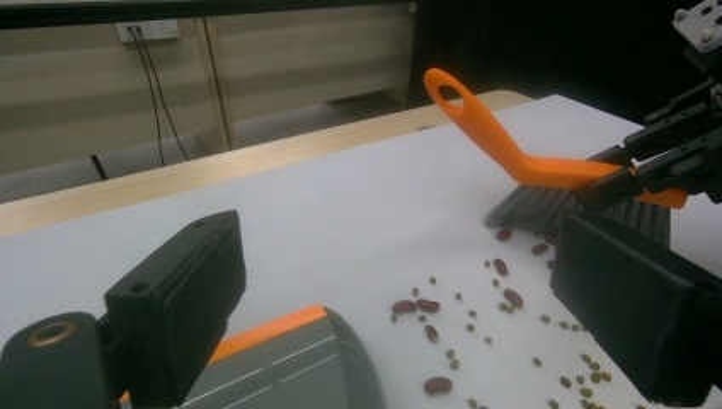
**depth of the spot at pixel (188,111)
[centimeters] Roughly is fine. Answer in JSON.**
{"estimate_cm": 133}

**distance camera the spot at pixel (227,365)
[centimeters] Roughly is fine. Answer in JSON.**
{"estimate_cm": 21}

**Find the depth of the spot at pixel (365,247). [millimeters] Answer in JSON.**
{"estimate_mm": 305}

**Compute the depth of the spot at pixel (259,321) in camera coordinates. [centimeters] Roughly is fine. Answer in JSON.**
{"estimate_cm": 24}

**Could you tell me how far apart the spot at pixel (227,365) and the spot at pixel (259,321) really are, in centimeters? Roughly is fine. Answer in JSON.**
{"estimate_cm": 4}

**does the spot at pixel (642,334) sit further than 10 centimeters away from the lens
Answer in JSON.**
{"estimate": false}

